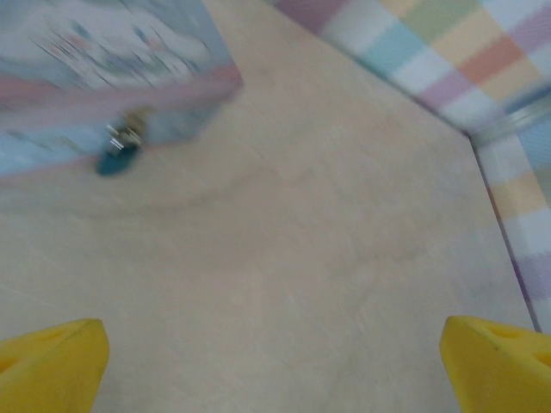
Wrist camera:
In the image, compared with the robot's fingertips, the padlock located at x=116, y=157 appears higher.
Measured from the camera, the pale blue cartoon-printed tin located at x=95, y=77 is 17.7 centimetres away.
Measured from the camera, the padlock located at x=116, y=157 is 22.0 centimetres away.
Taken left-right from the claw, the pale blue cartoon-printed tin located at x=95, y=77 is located 9.3 centimetres to the left.
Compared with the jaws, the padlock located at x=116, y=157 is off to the left.
